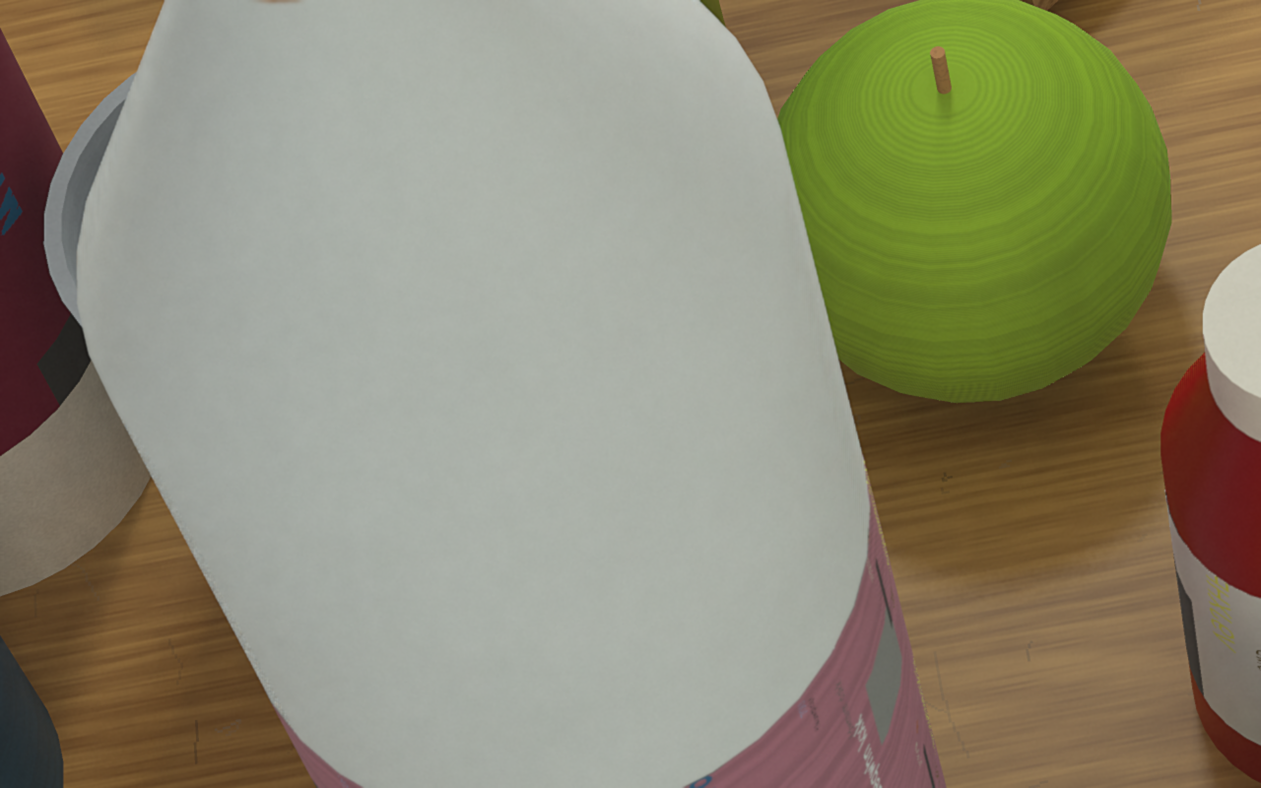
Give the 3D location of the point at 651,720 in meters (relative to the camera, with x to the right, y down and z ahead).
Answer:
(0.003, 0.041, 0.526)

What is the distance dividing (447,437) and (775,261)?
4.7 cm

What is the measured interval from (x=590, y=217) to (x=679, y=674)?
0.077 m

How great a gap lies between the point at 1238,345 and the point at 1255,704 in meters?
0.085

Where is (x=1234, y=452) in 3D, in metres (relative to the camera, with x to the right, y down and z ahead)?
(0.091, 0.009, 0.625)

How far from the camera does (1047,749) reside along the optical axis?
2.327 ft

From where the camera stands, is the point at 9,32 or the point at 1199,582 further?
the point at 9,32

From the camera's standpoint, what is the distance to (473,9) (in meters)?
0.455

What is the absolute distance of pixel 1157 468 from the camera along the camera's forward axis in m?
0.735

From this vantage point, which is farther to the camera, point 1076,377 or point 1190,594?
point 1076,377

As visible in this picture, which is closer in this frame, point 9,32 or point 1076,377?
point 1076,377

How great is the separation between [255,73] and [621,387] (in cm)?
5.7

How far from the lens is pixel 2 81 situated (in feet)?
2.271

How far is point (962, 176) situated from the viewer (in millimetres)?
698

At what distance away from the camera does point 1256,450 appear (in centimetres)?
62.2

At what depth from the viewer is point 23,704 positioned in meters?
0.722

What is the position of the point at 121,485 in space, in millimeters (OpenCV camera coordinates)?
(-94, 17, 763)

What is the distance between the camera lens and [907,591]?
2.397ft

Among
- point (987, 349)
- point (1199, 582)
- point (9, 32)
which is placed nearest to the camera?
point (1199, 582)

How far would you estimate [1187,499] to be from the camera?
63.8 centimetres

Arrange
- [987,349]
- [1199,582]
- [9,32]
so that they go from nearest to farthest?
[1199,582] → [987,349] → [9,32]

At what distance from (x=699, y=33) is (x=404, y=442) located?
6.4 cm

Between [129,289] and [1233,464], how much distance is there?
0.679 ft
